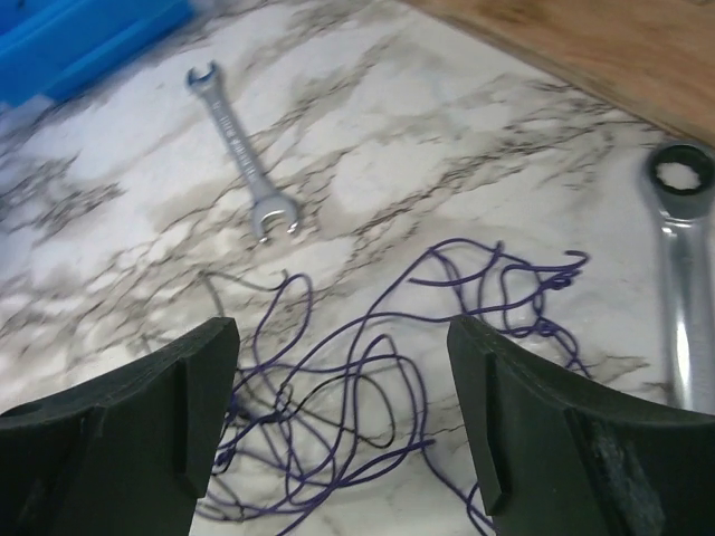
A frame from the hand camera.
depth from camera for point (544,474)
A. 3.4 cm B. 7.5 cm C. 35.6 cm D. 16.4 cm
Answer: B.
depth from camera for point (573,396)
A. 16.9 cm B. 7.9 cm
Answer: B.
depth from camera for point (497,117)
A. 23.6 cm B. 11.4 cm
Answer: A.
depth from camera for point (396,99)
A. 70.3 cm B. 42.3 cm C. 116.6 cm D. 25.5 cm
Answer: D.
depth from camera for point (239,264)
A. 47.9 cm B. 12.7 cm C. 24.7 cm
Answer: C.
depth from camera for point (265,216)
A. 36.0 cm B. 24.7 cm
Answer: B.
